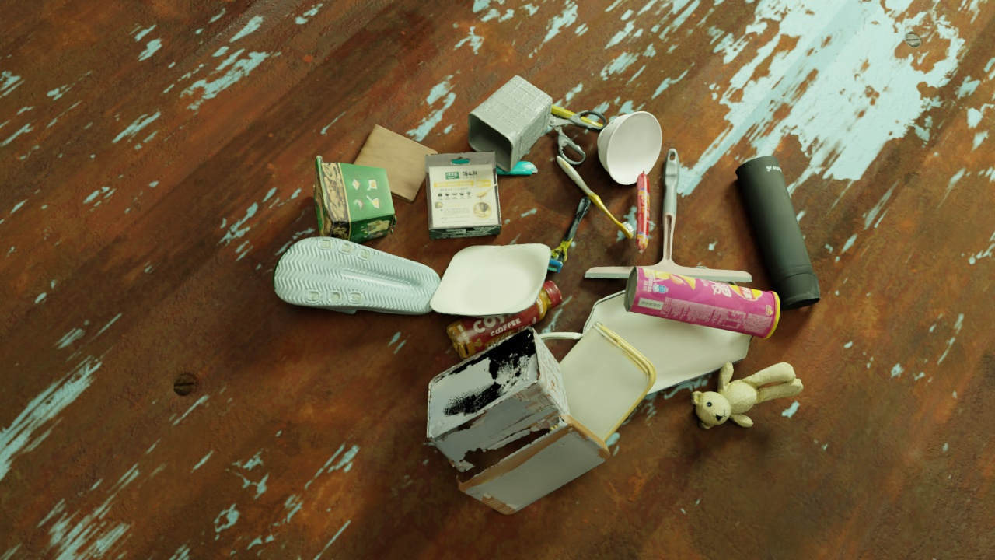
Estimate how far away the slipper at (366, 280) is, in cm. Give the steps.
Edges: (276, 266), (436, 288)
Actual size across the line of sight ≈ 24.0 cm
Size in the image = sqrt((436 - 276)^2 + (288 - 266)^2) = 162 px
Focal length ≈ 710 px
Distance = focal length * actual size / size in the image = 710 * 24.0 / 162 = 105.2 cm
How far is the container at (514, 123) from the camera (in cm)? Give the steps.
Edges: (535, 86), (476, 151)
Actual size across the line of sight ≈ 14.1 cm
Size in the image = sqrt((535 - 476)^2 + (151 - 86)^2) = 88 px
Distance = focal length * actual size / size in the image = 710 * 14.1 / 88 = 113.8 cm
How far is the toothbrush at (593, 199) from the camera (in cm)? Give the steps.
Edges: (556, 157), (633, 237)
Actual size across the line of sight ≈ 17.9 cm
Size in the image = sqrt((633 - 556)^2 + (237 - 157)^2) = 111 px
Distance = focal length * actual size / size in the image = 710 * 17.9 / 111 = 114.5 cm
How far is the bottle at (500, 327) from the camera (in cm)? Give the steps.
Edges: (452, 344), (560, 290)
Actual size across the line of sight ≈ 17.9 cm
Size in the image = sqrt((560 - 452)^2 + (344 - 290)^2) = 121 px
Distance = focal length * actual size / size in the image = 710 * 17.9 / 121 = 105.0 cm
